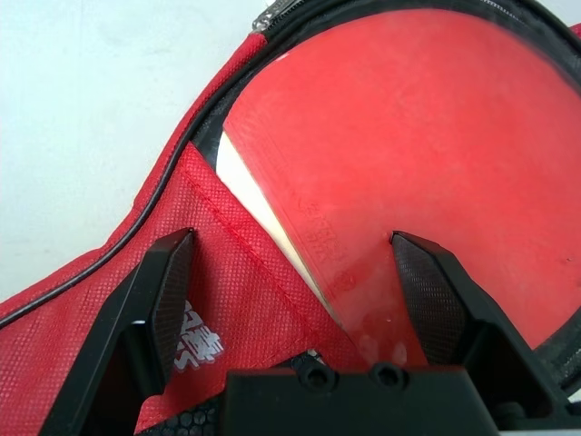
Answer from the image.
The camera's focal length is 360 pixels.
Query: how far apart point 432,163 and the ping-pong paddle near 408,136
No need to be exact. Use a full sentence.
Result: The actual distance between point 432,163 and the ping-pong paddle near 408,136 is close to 13 millimeters.
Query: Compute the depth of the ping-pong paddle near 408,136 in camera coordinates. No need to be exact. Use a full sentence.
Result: The distance from the camera to the ping-pong paddle near 408,136 comes out to 129 millimeters.
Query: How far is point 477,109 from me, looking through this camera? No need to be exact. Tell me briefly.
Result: Point 477,109 has a depth from the camera of 135 millimeters.
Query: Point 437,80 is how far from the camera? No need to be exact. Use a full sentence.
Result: From where the picture was taken, point 437,80 is about 136 millimeters away.
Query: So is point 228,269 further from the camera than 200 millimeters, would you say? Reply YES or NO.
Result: NO
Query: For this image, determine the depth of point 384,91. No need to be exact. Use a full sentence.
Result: Seen from the camera, point 384,91 lies at a depth of 134 millimeters.
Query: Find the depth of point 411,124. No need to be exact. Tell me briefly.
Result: The photo places point 411,124 at a depth of 131 millimeters.
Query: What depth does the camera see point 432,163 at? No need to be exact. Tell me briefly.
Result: The z-distance from the camera to point 432,163 is 127 millimeters.
